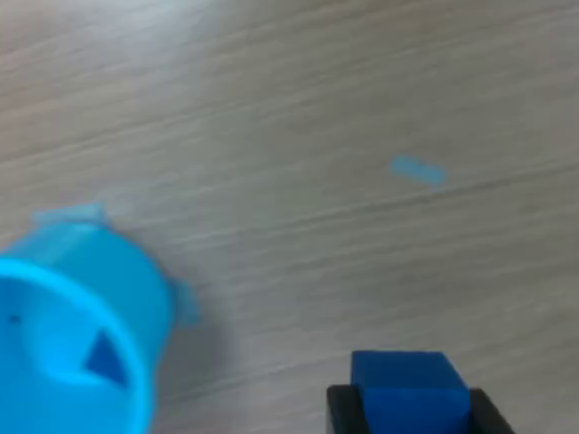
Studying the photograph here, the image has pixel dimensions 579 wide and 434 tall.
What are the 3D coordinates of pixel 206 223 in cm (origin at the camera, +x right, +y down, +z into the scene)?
(-3.8, 0.3, 28.2)

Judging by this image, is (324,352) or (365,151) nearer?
(365,151)

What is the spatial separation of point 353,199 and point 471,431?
14.6 cm

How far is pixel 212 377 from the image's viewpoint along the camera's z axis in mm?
306

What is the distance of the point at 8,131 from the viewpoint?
0.901ft

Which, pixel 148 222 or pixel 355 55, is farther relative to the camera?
pixel 148 222

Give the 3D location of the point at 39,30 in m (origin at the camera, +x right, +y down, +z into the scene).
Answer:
(-0.106, -0.079, 0.261)

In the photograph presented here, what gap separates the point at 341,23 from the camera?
25.3 centimetres

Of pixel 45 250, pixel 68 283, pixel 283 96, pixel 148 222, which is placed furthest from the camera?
pixel 148 222

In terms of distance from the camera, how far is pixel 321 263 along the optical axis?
0.285m

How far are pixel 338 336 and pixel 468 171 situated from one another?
0.098 metres

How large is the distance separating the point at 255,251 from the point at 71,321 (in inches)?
3.75

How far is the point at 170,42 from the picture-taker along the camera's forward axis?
0.259 metres

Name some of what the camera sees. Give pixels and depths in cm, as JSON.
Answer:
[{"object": "dark-blue cube", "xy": [410, 393], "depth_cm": 14.3}, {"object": "blue bin", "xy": [58, 341], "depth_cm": 29.8}]

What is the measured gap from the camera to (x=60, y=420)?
0.281m

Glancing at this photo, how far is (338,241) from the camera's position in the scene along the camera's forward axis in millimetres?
281

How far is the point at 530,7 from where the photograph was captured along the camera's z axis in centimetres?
24.7

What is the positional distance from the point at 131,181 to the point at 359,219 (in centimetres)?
10.5
